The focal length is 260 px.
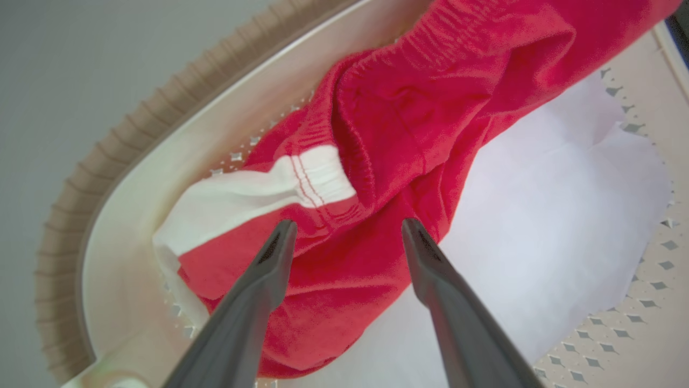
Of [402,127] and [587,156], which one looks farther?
[587,156]

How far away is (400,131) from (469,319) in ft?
0.284

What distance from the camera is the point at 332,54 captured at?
13.8 cm

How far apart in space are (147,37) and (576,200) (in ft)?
1.235

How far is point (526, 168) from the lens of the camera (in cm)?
18.3

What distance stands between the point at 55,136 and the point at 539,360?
427mm

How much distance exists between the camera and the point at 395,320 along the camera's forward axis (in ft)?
0.603

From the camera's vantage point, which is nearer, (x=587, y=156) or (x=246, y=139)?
(x=246, y=139)

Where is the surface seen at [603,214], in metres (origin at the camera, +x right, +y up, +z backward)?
(0.180, -0.006, -0.176)

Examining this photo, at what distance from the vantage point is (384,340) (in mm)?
183

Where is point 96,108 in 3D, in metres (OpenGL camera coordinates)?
(-0.225, 0.088, -0.227)

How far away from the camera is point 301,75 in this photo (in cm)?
13.9

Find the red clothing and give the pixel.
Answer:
(420, 118)

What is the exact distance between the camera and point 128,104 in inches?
8.98

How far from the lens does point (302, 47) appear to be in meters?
0.126

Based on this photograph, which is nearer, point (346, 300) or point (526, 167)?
point (346, 300)

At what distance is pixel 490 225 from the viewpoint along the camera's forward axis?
0.610 feet

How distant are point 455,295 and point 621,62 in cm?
16.3
